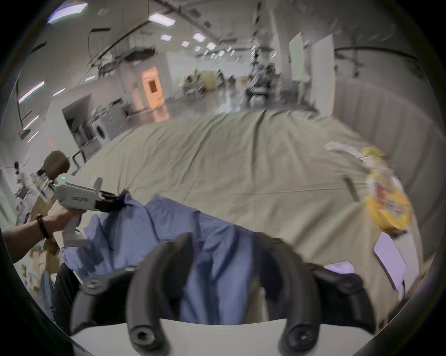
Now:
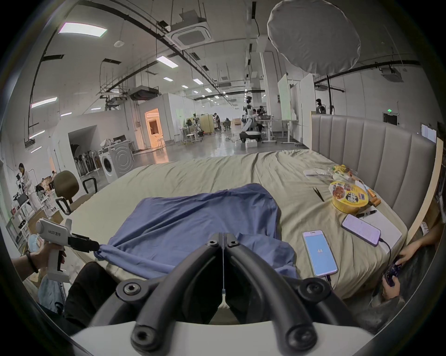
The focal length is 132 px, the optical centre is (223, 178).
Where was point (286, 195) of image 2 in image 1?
[306, 180]
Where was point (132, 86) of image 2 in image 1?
[126, 48]
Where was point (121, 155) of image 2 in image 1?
[113, 121]
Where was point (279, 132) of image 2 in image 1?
[288, 93]
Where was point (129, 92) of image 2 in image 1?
[122, 55]
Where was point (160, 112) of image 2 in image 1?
[159, 70]
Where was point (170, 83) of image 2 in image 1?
[168, 42]
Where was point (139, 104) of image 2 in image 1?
[134, 65]
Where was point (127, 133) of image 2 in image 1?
[124, 96]
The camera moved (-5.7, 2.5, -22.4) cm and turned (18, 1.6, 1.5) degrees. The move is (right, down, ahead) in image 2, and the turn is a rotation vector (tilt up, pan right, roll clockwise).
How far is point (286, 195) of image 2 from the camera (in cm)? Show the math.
Match in image 1: (306, 180)
Lens distortion: too large to triangulate
Depth ≈ 53.0 cm
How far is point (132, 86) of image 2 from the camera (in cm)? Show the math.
Match in image 1: (126, 48)
Lens distortion: too large to triangulate
Depth ≈ 496.7 cm
